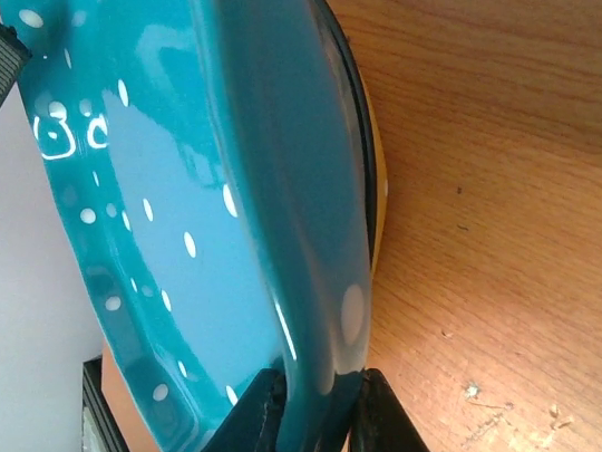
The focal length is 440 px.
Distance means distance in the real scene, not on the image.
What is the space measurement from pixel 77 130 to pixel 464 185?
0.550 ft

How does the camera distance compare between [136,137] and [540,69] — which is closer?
[540,69]

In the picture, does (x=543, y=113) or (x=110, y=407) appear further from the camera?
(x=110, y=407)

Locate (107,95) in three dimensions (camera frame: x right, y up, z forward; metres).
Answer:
(-0.081, 0.055, 0.186)

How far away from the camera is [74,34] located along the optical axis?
17.9 cm

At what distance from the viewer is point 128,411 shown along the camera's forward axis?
1.620ft

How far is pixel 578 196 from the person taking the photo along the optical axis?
0.126m

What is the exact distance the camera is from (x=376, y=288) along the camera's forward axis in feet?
0.623

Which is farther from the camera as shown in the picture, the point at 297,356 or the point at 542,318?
the point at 542,318

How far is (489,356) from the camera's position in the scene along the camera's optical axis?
0.151 m

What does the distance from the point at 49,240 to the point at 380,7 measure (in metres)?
0.504

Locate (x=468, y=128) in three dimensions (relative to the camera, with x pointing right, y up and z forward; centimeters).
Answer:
(5.8, 3.4, 15.1)

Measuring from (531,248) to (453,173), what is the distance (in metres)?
0.038

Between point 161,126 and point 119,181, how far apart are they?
0.154 feet

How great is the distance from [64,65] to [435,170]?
0.159 meters

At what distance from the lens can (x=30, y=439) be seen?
2.078 feet

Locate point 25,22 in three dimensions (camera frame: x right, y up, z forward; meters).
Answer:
(-0.110, 0.081, 0.177)

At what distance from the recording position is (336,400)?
0.067 metres

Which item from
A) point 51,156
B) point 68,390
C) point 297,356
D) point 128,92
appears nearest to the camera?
point 297,356

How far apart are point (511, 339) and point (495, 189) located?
0.051 m

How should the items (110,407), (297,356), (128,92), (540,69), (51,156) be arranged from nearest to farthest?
(297,356) < (540,69) < (128,92) < (51,156) < (110,407)

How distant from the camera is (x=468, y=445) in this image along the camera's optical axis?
160 mm

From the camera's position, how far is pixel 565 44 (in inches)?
4.92
